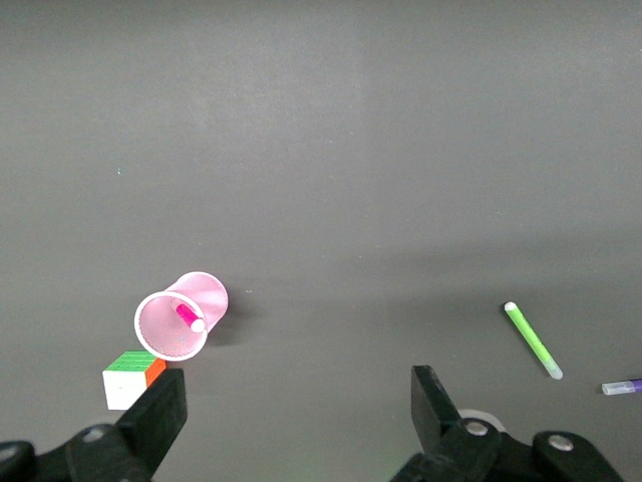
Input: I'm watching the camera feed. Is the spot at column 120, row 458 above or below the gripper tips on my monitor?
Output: The spot at column 120, row 458 appears below the gripper tips in the image.
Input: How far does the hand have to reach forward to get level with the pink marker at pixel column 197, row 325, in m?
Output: That'd be 0.284 m.
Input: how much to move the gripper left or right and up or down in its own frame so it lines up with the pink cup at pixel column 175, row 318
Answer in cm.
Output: The alignment correction needed for the pink cup at pixel column 175, row 318 in the tool frame is 19.2 cm left and 6.8 cm down.
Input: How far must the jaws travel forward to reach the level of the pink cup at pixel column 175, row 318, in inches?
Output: 13.9 in along the approach axis.
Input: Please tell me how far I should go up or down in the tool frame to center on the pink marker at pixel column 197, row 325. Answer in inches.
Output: For the arm to point straight at the pink marker at pixel column 197, row 325, its up/down shift in the gripper's own frame is 2.2 in down.
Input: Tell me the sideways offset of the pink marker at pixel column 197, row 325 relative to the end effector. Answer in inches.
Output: For the pink marker at pixel column 197, row 325: 5.4 in left.
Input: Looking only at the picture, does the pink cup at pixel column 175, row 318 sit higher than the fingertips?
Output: Yes.
